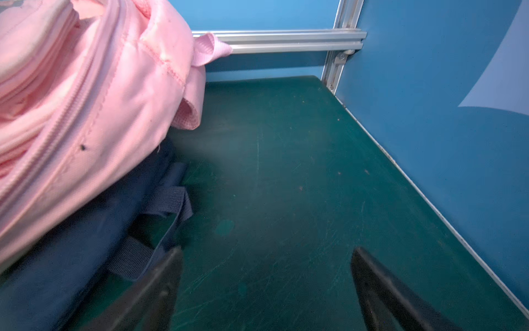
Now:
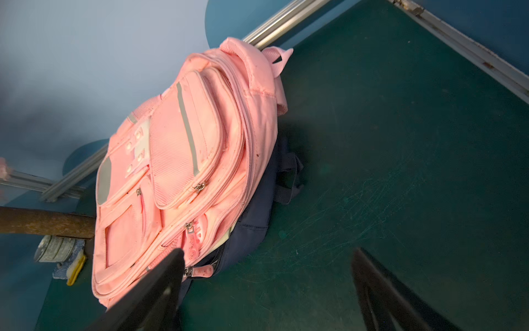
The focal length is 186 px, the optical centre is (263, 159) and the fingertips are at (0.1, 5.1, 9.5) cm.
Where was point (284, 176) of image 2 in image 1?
[152, 225]
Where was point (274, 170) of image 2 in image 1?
[133, 204]
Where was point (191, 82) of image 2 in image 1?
out of view
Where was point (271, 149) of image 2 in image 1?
[136, 156]
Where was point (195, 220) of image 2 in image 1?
out of view
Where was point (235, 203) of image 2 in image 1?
out of view
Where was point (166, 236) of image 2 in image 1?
out of view
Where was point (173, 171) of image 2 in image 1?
out of view
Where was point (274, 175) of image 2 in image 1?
[130, 214]
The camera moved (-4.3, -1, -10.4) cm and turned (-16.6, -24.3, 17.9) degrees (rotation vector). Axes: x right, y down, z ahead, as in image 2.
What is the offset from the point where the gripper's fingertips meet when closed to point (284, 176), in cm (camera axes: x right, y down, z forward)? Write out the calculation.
Same point in image 1: (152, 225)
Lens distortion: small
Without the rotation = (152, 225) rotated by (16.6, 24.3, -17.9) degrees = (257, 178)
Parallax in x = 257 - 284 = -27 px
Pixels from centre = 257 - 263 = -6 px
Depth = (focal length * move right - pixels from centre * move ahead) / parallax = (186 * (-4.3) - (-6) * (-10.4)) / (-27) = (-799.8 - 62.4) / (-27) = -862.2 / (-27) = 31.9 cm
Right of the camera = (x - centre x) * depth / focal length = (284 - 263) * 31.9 / 186 = 3.6 cm
Down from the camera = (y - centre y) * depth / focal length = (176 - 159) * 31.9 / 186 = 2.9 cm
Offset = (right, down, depth) - fingertips = (3.6, 2.9, 31.9) - (0.1, 5.1, 9.5) = (3.5, -2.2, 22.4) cm
Between the fingers? no
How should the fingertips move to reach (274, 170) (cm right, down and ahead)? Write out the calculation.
Same point in image 1: (133, 204)
Lens distortion: small
Without the rotation = (133, 204) rotated by (16.6, 24.3, -17.9) degrees = (238, 166)
Parallax in x = 238 - 274 = -36 px
Pixels from centre = 238 - 263 = -25 px
Depth = (focal length * move right - pixels from centre * move ahead) / parallax = (186 * (-4.3) - (-25) * (-10.4)) / (-36) = (-799.8 - 260) / (-36) = -1059.8 / (-36) = 29.4 cm
Right of the camera ≈ 1.6 cm
Down from the camera ≈ 1.5 cm
Offset = (right, down, depth) - fingertips = (1.6, 1.5, 29.4) - (0.1, 5.1, 9.5) = (1.5, -3.6, 19.9) cm
Between the fingers? no
